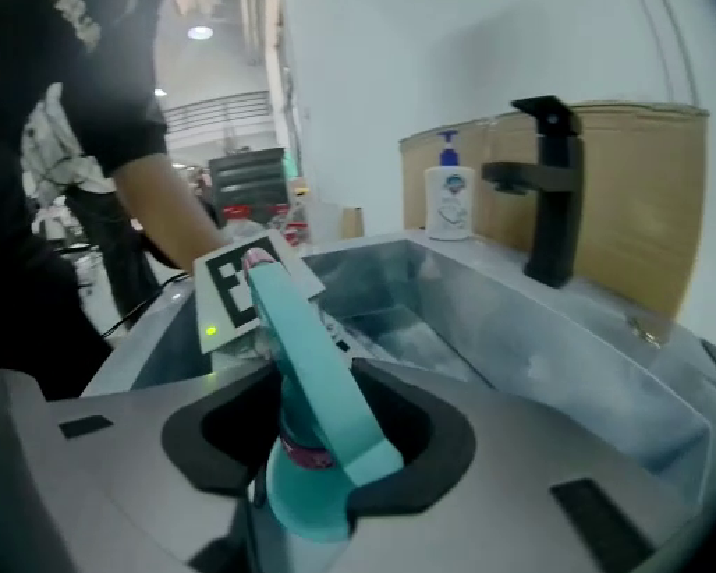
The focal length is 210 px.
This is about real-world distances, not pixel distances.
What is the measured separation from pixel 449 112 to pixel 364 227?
0.651 m

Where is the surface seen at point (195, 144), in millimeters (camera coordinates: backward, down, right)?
(-3345, -3384, -3830)

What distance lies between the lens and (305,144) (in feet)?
5.662

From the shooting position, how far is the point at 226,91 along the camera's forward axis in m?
3.114

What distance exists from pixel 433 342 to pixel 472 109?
42.7 centimetres

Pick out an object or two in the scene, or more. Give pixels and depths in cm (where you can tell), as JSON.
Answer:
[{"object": "black faucet", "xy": [549, 188]}, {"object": "steel sink", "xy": [549, 319]}, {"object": "soap dispenser", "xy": [446, 202], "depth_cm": 30.8}]

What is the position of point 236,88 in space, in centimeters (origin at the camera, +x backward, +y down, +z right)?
(-319.5, -488.5, -284.3)

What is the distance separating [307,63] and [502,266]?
1937 millimetres

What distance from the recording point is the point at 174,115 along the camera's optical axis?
2.774 meters

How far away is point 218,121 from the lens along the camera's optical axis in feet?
11.180

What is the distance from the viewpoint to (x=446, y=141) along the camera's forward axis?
277 millimetres

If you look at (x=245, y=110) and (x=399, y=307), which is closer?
(x=399, y=307)

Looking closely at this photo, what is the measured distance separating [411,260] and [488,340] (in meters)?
0.178

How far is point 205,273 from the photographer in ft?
0.419

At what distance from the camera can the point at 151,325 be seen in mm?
158

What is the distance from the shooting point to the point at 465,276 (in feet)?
0.842

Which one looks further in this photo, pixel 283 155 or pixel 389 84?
pixel 283 155

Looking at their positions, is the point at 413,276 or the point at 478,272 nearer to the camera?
the point at 478,272
